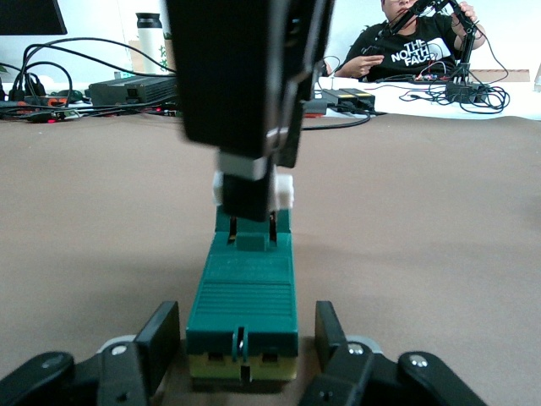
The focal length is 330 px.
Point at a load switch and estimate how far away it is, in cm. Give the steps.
Position in the image: (246, 297)
Opposite edges: (196, 297), (296, 298)
Apparent size = √((296 − 196)² + (298 − 297)²) = 100 px
Physical size ≈ 4.3 cm
Depth = focal length × physical size ÷ apparent size = 330 × 4.3 ÷ 100 = 14.2 cm
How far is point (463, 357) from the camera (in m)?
0.146
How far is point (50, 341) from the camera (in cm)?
15.6
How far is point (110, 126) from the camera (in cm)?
56.9
